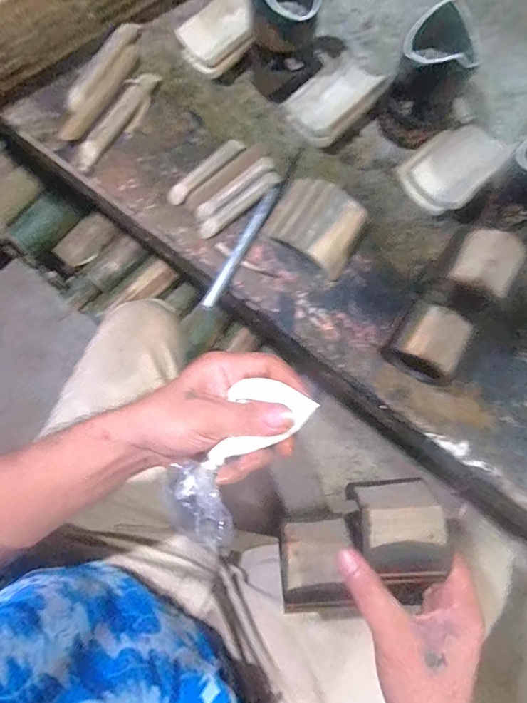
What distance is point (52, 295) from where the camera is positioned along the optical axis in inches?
41.63

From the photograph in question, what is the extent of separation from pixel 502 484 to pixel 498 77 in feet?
1.74

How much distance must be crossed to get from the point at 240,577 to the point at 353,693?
0.531 feet

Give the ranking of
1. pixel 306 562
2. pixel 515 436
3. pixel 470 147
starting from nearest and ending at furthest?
pixel 306 562 < pixel 515 436 < pixel 470 147

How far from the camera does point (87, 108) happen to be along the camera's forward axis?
507 mm

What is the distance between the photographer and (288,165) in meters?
0.51

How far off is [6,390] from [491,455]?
44.49 inches

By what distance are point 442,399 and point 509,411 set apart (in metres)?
0.07

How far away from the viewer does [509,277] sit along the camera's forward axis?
13.82 inches

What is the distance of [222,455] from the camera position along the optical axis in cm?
29.1

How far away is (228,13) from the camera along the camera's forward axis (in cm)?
53.7

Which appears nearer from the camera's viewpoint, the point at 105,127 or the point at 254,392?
the point at 254,392

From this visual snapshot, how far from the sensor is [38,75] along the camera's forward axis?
1.788 feet

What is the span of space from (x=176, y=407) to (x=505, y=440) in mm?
362

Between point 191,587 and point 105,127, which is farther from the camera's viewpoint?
point 105,127

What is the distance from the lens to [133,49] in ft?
1.75

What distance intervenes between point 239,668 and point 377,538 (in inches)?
8.98

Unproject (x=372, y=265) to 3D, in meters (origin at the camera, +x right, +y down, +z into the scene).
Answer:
(0.130, -0.102, 0.478)

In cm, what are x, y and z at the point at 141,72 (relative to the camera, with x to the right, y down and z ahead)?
(-16.0, -36.4, 52.6)

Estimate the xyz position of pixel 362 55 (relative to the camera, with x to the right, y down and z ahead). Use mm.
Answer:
(131, -392, 534)

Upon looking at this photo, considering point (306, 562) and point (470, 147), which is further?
point (470, 147)

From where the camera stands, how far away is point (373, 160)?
1.678 feet

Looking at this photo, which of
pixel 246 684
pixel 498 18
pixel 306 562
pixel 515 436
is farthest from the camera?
pixel 498 18
